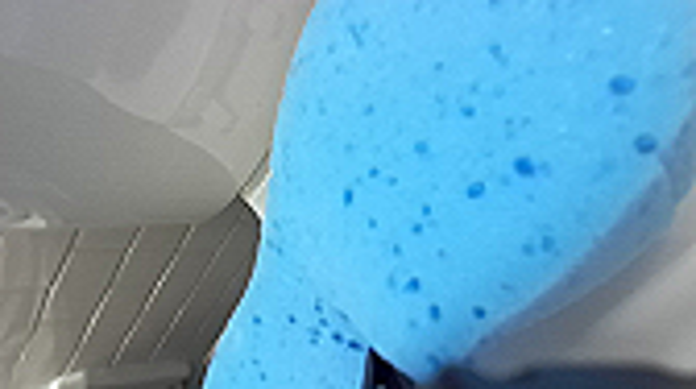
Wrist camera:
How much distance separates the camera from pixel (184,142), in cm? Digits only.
30.6

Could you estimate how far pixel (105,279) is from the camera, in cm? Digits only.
58.6

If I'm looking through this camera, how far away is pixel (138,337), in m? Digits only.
0.724

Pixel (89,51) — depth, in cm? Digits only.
23.6

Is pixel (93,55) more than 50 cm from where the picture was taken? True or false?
false

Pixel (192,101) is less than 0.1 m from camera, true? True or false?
false

